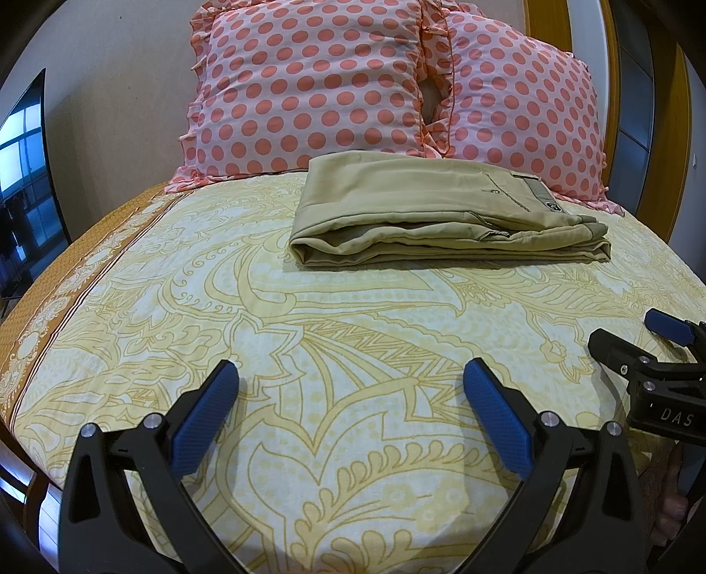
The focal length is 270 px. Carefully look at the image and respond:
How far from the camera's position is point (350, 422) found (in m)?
0.102

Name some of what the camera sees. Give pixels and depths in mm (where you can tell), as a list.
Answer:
- yellow patterned sheet (309, 331): 142 mm
- dark screen (27, 177)

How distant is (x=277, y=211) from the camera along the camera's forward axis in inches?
10.72

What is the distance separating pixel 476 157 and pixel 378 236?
35.6 cm

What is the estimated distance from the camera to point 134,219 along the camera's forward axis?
315mm

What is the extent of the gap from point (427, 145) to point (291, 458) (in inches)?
18.18

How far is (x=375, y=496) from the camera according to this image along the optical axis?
77 mm

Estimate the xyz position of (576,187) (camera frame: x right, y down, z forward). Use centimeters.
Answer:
(44.6, -20.3, 37.4)

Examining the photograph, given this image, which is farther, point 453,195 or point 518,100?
point 518,100

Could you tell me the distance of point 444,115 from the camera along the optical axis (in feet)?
1.400

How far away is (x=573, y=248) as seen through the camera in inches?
7.79

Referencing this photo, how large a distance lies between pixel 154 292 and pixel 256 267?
0.286ft

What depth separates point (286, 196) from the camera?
0.309 metres

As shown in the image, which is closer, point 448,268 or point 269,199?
point 448,268

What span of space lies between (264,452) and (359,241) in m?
0.137

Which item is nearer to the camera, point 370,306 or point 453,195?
point 370,306

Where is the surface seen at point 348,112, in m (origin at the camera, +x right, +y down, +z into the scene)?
(-0.006, -0.284, 0.370)

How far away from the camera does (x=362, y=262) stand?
0.630 ft
